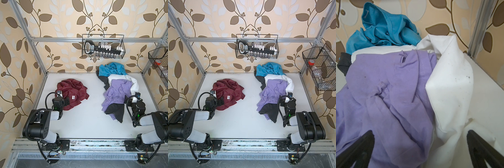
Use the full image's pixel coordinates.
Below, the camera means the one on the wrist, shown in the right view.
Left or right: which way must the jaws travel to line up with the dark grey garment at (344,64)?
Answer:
Going by the photo, left.
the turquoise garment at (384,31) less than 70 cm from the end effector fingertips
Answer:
Yes
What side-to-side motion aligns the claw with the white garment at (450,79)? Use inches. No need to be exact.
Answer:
2 in right to line up with the white garment at (450,79).
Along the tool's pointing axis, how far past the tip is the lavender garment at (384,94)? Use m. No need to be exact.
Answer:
Approx. 0.08 m.
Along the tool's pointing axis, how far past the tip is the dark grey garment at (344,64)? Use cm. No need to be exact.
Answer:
20 cm from the fingertips.
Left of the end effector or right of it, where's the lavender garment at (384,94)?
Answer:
From what I can see, left.
